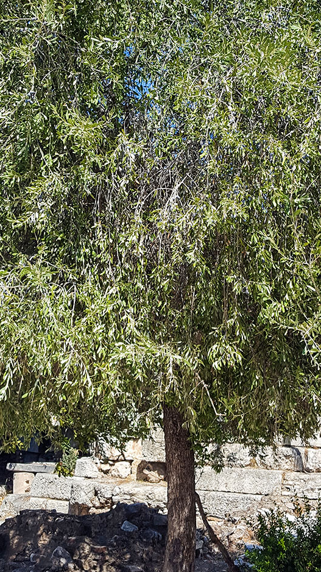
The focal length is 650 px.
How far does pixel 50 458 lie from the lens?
18.8 meters

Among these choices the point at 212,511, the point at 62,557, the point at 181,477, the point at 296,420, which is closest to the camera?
the point at 296,420

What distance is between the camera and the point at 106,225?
16.1 ft

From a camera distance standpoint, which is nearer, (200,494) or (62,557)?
(62,557)

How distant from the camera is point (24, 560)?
11045 mm

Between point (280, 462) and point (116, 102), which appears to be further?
point (280, 462)

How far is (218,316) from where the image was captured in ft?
15.6

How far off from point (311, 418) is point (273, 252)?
1.44 metres

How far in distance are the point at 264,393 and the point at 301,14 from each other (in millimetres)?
2903

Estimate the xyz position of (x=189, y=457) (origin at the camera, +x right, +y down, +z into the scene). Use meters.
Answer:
(0.31, 1.86, 7.16)

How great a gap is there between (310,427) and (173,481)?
2102 mm

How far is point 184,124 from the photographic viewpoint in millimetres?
4875

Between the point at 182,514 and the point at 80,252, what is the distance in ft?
12.2

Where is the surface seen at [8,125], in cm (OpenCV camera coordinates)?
(-116, -123, 493)

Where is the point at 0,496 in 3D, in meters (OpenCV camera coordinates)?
(-4.18, 5.48, 17.23)

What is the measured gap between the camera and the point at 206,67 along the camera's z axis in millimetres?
4806

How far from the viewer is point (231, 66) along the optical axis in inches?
184

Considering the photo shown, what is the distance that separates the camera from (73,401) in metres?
4.78

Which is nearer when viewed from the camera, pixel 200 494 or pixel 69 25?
pixel 69 25

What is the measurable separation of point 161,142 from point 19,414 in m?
2.52

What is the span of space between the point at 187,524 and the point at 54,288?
12.7 feet

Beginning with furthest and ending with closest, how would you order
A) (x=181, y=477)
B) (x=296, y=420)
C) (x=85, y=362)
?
(x=181, y=477) → (x=296, y=420) → (x=85, y=362)

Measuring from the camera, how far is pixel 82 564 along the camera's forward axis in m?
10.4
